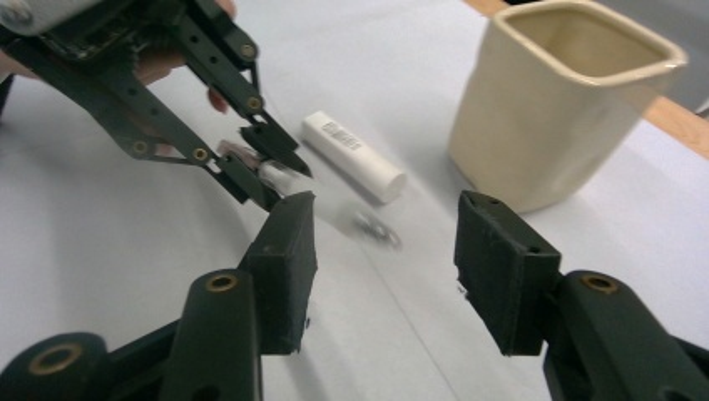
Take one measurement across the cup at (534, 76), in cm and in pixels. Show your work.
Real span ≈ 10.3 cm
Edges: (486, 31), (612, 150)
Span in the image = sqrt((612 - 486)^2 + (150 - 31)^2) = 173 px
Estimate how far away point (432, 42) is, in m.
0.397
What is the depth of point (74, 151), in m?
0.260
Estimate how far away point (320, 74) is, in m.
0.344
